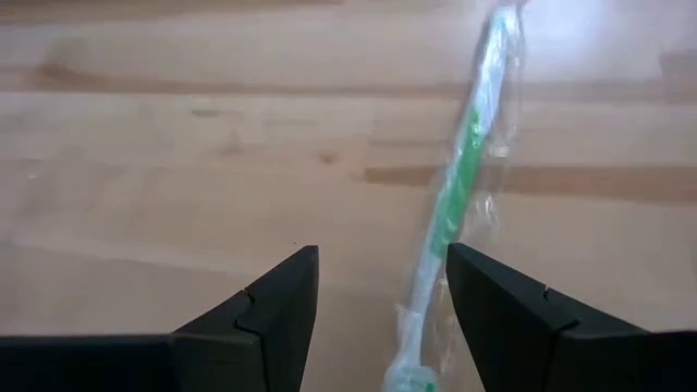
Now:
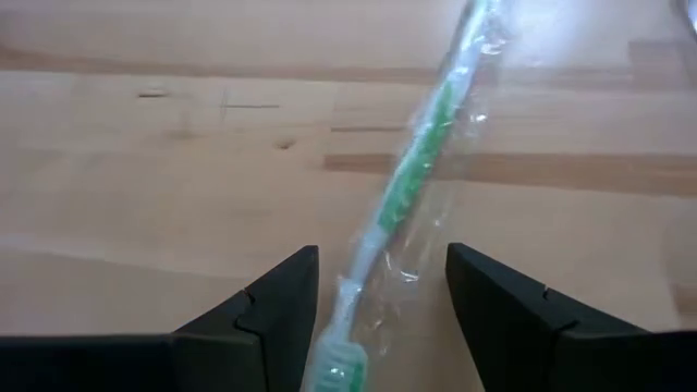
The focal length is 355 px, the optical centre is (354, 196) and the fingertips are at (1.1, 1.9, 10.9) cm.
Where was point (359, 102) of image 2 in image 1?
[396, 118]
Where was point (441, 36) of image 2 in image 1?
[464, 54]
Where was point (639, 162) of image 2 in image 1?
[673, 174]
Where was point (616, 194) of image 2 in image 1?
[651, 205]
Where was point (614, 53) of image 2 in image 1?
[646, 66]
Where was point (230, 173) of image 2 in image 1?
[279, 186]
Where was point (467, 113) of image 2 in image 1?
[499, 128]
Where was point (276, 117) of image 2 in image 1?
[319, 132]
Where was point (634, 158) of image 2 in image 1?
[668, 170]
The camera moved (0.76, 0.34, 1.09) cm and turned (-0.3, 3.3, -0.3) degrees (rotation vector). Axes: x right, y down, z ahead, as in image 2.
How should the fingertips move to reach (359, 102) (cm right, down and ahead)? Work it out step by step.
In image 1: (396, 118)
Lens distortion: small
Corrected for the turn = (396, 118) rotated by (0.3, -3.3, 0.3) degrees = (376, 117)
Disparity in x = 376 - 359 = 17 px
Pixels from centre = 376 - 354 = 22 px
Depth = (focal length × move right - pixels from centre × move ahead) / disparity = (355 × 0.76 - 22 × 1.09) / 17 = (269.8 - 23.98) / 17 = 245.82 / 17 = 14.5 cm
Right of the camera = (x - centre x) × depth / focal length = (359 - 354) × 14.5 / 355 = 0.2 cm
Down from the camera = (y - centre y) × depth / focal length = (102 - 196) × 14.5 / 355 = -3.8 cm
From the fingertips = (right, down, depth) - fingertips = (0.2, -3.8, 14.5) - (1.1, 1.9, 10.9) = (-0.9, -5.7, 3.6) cm
Would the fingertips close on that exact spot? no
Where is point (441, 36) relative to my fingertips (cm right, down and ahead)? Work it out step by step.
In image 1: (464, 54)
Lens distortion: small
Corrected for the turn = (464, 54) rotated by (0.3, -3.3, 0.3) degrees = (443, 55)
Disparity in y = 55 - 36 = 19 px
Pixels from centre = 55 - 196 = -141 px
Depth = (focal length × move down - pixels from centre × move ahead) / disparity = (355 × 0.34 - (-141) × 1.09) / 19 = (120.7 - (-153.69)) / 19 = 274.39 / 19 = 14.4 cm
Right of the camera = (x - centre x) × depth / focal length = (441 - 354) × 14.4 / 355 = 3.5 cm
Down from the camera = (y - centre y) × depth / focal length = (36 - 196) × 14.4 / 355 = -6.5 cm
From the fingertips = (right, down, depth) - fingertips = (3.5, -6.5, 14.4) - (1.1, 1.9, 10.9) = (2.4, -8.4, 3.5) cm
Would the fingertips close on that exact spot? no
